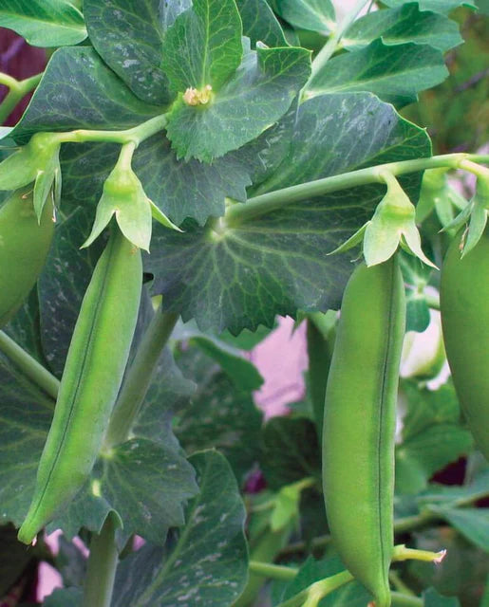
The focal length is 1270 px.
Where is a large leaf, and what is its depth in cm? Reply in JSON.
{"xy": [292, 230], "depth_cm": 33.0}
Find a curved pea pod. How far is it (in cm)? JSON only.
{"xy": [89, 380], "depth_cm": 26.9}
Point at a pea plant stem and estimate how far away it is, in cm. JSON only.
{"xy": [334, 185], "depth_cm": 29.8}
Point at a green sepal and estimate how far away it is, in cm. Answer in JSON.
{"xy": [123, 208], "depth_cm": 27.2}
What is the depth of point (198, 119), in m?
0.307
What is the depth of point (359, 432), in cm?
27.4
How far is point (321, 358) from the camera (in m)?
0.383
